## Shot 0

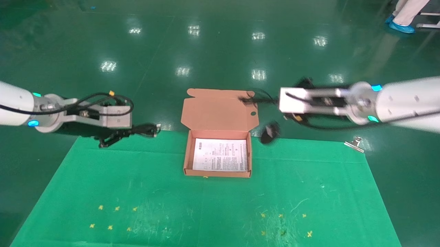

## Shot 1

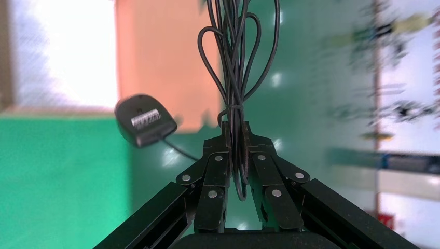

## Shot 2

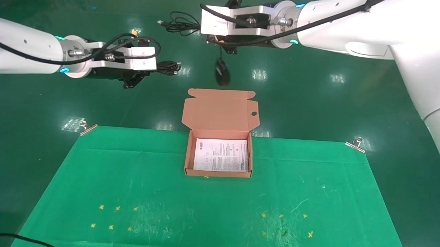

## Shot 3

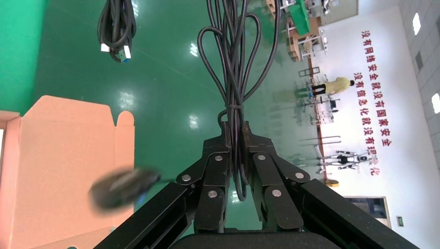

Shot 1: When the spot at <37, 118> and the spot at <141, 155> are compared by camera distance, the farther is the spot at <141, 155>.
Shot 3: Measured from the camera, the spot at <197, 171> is 108 millimeters away.
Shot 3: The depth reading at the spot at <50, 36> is 509 millimeters.
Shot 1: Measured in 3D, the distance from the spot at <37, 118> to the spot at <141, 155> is 195 millimeters.
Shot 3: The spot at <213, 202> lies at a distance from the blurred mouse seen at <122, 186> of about 522 millimeters.
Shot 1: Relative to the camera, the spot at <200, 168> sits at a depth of 110 millimeters.
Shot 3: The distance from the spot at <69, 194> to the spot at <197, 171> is 454 millimeters.
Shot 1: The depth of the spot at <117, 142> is 451 millimeters.
